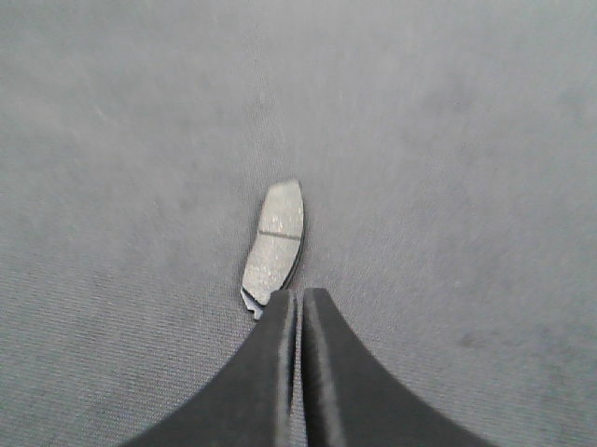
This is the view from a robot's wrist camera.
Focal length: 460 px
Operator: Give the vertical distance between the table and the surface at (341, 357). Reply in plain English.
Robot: Its height is 229 mm.
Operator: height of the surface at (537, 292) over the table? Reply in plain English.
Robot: It's 0 mm up.
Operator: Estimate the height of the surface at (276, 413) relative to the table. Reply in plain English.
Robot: It's 243 mm up.
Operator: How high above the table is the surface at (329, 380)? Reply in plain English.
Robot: Its height is 236 mm.
